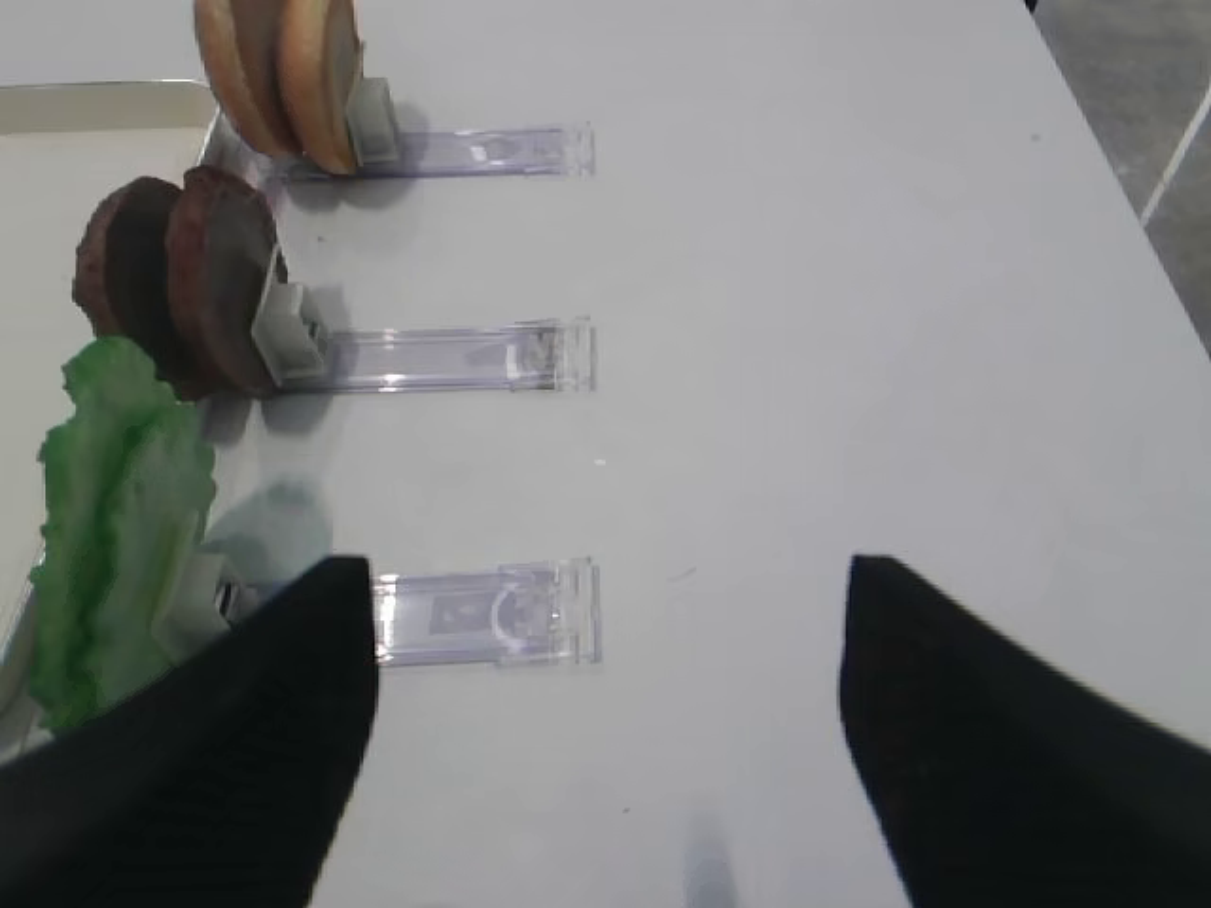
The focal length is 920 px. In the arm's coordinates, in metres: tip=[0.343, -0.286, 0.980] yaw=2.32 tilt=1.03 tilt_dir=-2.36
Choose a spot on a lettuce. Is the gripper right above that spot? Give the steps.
Lettuce: pixel (123, 523)
Going straight down, the gripper lands at: (633, 897)
Error right in the picture ≈ -0.126 m
Error up in the picture ≈ 0.068 m
Picture right, in the arm's axes = (cos(yaw), sin(yaw)) = (cos(2.32), sin(2.32)) = (-0.681, 0.732)
Picture up, in the arm's axes = (-sin(yaw), cos(yaw)) = (-0.732, -0.681)
Move = error right × picture right + error up × picture up = -0.126 × (-0.681, 0.732) + 0.068 × (-0.732, -0.681) = (0.036, -0.139) m
New position = tip + move = (0.343, -0.286) + (0.036, -0.139) = (0.379, -0.425) m
Length of the move = √(0.036² + (-0.139)²) = 0.144 m
Lined up (within 0.02 m)? 0.144 ≥ 0.02, so no
